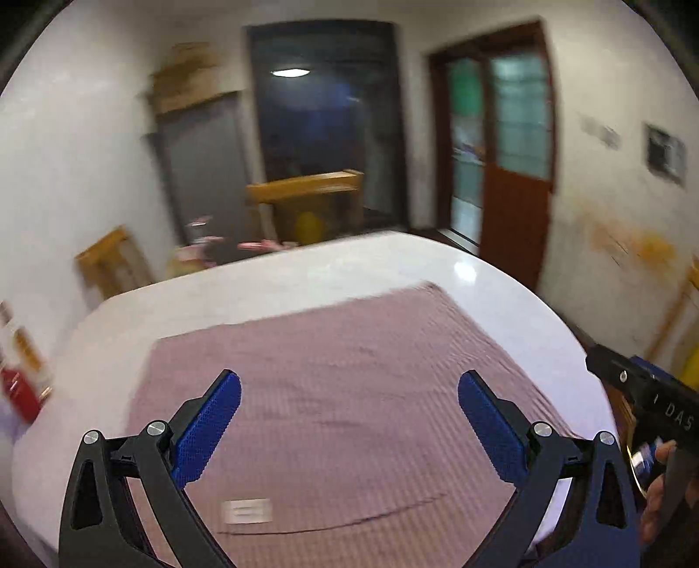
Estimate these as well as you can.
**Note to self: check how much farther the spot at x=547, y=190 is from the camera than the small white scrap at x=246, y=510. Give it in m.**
1.14 m

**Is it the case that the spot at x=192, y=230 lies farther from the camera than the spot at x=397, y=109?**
nope

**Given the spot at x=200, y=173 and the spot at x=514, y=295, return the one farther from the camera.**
the spot at x=200, y=173

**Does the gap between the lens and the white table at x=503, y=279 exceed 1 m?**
nope

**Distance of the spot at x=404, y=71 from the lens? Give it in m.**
2.03 m

